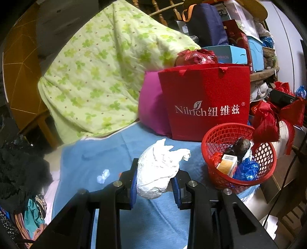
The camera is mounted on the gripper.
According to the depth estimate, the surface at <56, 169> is 616 mm from the camera.
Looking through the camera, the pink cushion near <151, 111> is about 608 mm away.
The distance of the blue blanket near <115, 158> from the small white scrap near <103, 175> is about 128 mm.
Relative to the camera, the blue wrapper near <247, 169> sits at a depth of 243 mm.
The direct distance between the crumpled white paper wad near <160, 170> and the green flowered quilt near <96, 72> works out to 1123 mm.
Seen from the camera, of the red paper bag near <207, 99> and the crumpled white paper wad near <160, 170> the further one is the red paper bag.
